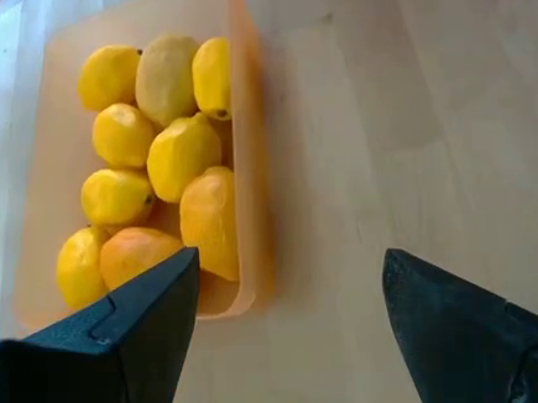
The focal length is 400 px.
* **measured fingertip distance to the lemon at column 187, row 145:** 189 millimetres.
